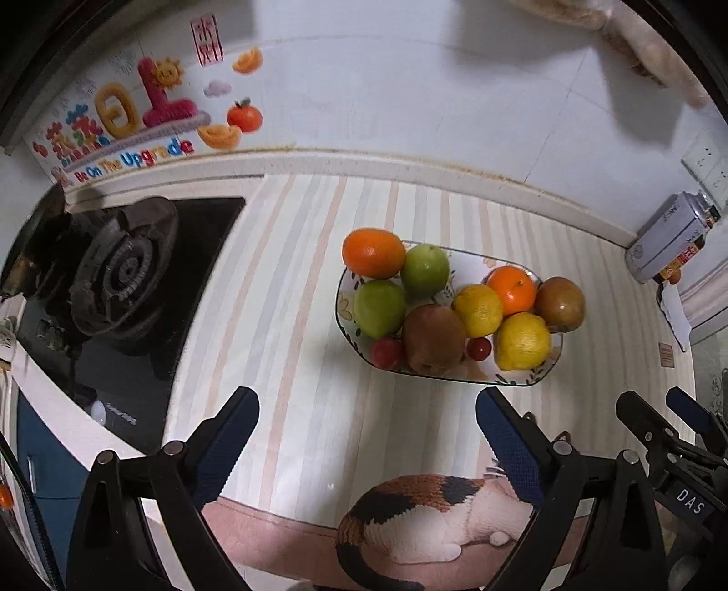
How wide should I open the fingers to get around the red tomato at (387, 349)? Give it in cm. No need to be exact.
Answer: approximately 3 cm
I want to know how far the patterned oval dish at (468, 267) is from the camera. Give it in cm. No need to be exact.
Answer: approximately 33 cm
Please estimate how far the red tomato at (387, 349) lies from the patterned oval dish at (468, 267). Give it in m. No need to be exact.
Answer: approximately 0.16 m
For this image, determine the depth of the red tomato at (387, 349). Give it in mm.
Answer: approximately 251 mm
